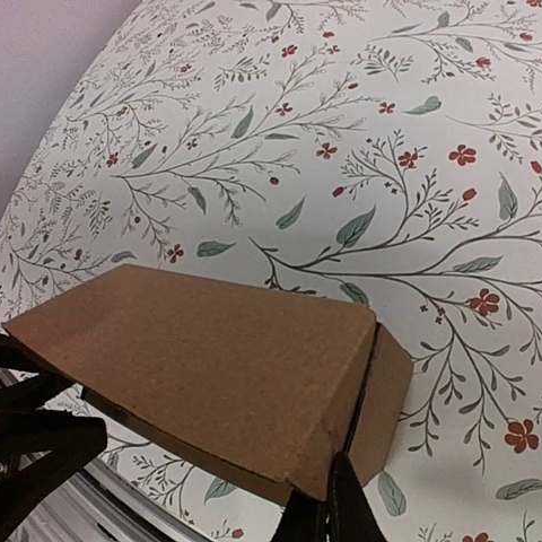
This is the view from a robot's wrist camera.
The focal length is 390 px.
**What's the straight-line gap from fingertip to the box seen at x=241, y=377?
[1] 6.8cm
[2] 3.4cm
[3] 13.6cm
[4] 26.9cm**
2

